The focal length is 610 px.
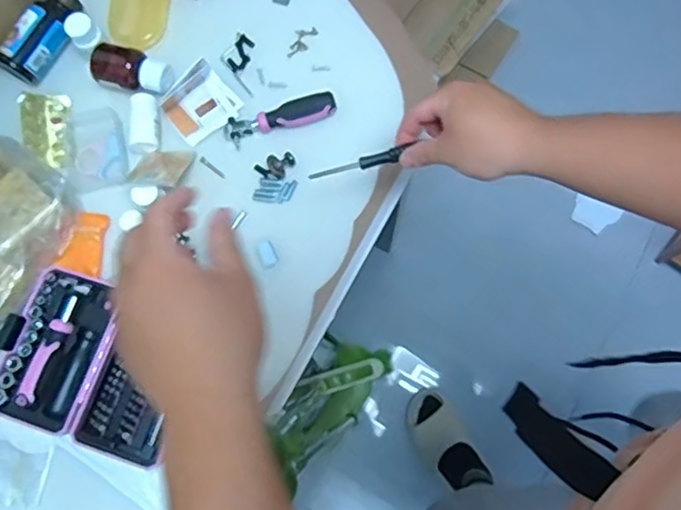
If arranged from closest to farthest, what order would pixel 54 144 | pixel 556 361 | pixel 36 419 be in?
pixel 36 419, pixel 54 144, pixel 556 361

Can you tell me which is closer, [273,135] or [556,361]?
[273,135]

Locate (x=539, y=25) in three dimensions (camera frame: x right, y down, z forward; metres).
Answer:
(0.528, -0.609, 1.585)

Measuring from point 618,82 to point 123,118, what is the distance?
1328mm

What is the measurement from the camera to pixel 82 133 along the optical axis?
676 millimetres

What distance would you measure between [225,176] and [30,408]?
11.72 inches

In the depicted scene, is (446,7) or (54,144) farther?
(446,7)

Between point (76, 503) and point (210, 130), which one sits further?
point (210, 130)

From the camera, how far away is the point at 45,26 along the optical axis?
2.203 ft

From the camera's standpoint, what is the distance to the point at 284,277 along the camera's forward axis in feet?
2.072

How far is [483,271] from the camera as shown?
4.581 ft

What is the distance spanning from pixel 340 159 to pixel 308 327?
0.185 metres

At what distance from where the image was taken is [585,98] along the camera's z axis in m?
1.572

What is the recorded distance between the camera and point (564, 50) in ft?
5.200

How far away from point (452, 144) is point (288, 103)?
259mm

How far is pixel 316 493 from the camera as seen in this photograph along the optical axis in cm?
204.6

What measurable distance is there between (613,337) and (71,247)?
1.174 metres

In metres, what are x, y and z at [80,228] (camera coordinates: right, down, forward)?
(-0.275, -0.029, 0.651)

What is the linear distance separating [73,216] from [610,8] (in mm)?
1472

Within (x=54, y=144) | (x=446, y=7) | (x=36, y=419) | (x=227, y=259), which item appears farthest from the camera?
(x=446, y=7)

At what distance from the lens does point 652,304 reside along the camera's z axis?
129.7 centimetres

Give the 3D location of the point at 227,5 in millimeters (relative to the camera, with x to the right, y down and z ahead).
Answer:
(-132, -292, 703)

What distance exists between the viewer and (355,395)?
119.1cm
